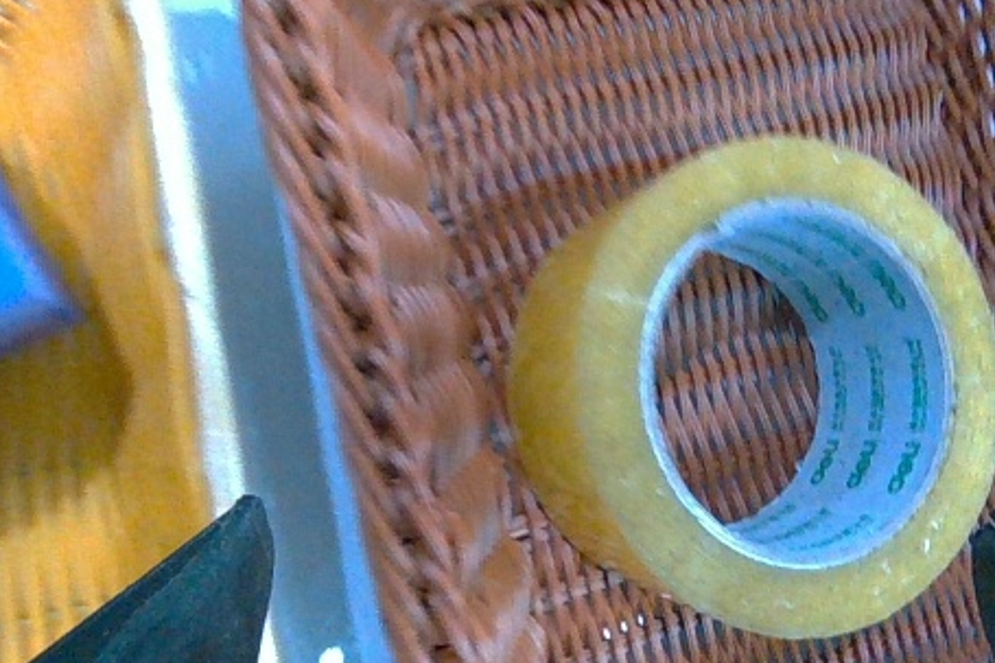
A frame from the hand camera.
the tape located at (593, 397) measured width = 11.5 centimeters.
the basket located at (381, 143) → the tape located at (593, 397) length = 7.5 centimeters.
